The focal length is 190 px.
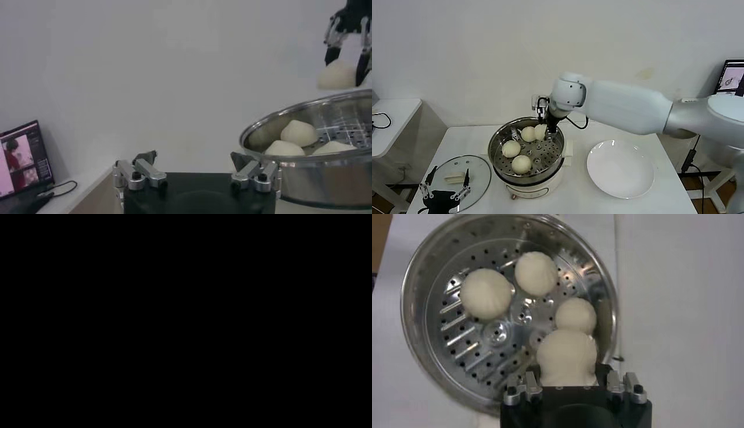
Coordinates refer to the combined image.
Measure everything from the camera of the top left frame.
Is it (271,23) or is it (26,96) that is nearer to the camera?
(271,23)

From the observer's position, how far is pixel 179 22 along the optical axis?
2.103 ft

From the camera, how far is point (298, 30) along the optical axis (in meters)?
0.60

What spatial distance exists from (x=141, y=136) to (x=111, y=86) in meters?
0.21

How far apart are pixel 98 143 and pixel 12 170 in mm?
320

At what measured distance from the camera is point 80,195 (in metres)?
0.49

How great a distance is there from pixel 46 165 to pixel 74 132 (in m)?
0.15

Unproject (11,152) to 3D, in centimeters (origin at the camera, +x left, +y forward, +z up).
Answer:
(64.2, 69.5, -16.4)

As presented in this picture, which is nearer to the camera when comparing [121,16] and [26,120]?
[121,16]

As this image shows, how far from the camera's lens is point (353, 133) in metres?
0.39

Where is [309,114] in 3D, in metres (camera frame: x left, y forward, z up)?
(-0.294, 0.455, -0.017)

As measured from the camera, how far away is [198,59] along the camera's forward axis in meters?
0.65

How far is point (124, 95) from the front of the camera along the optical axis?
687 mm

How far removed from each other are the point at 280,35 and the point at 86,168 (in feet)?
2.74

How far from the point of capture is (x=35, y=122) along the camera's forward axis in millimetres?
693

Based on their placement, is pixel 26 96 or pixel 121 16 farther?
pixel 26 96

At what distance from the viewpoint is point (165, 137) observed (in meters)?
0.69

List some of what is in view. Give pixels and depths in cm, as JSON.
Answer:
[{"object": "steamer wall", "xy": [314, 174], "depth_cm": 24.7}]
